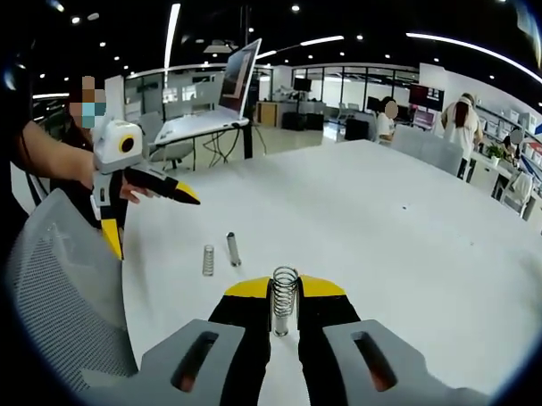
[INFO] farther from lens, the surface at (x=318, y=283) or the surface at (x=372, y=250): the surface at (x=372, y=250)
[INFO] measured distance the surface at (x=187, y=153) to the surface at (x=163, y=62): 4385 mm
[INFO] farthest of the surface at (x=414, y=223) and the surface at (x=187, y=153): the surface at (x=187, y=153)
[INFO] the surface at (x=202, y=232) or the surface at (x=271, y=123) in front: the surface at (x=202, y=232)
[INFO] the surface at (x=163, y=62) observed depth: 3684 mm
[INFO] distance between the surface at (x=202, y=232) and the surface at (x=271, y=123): 5080 mm
